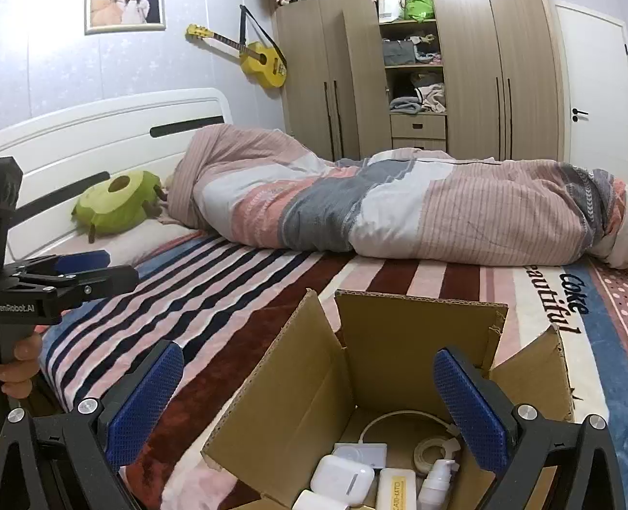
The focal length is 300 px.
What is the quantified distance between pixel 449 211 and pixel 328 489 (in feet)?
1.797

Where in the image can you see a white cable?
(403,413)

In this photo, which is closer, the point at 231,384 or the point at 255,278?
the point at 231,384

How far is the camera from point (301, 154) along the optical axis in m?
1.151

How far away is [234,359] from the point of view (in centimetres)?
41.3

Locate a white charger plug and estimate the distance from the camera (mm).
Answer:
(323, 509), 177 mm

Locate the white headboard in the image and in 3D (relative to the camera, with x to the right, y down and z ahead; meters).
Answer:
(78, 139), at (-0.955, -0.481, 0.864)

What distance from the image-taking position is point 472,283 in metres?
0.513

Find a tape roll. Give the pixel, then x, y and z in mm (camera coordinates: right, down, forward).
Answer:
[432, 452], at (120, 195, 232)

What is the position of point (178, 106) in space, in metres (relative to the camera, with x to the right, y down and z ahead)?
(-0.702, -0.781, 1.300)

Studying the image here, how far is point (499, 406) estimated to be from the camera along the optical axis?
0.220 ft

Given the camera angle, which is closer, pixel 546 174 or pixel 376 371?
pixel 376 371

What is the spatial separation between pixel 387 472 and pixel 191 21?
6.930ft

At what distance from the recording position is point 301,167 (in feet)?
3.622

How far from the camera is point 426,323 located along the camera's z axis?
8.12 inches

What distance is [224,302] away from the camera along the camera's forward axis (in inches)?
21.86

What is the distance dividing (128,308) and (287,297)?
364mm

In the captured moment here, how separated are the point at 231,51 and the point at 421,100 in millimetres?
1361

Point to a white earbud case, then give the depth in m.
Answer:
(342, 480), 0.202 m

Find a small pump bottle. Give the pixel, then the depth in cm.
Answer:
(437, 487), 18.0 cm

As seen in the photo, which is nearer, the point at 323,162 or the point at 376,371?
the point at 376,371

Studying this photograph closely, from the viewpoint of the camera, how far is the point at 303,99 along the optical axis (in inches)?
84.47

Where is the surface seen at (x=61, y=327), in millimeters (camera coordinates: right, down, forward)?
(-599, 168, 501)
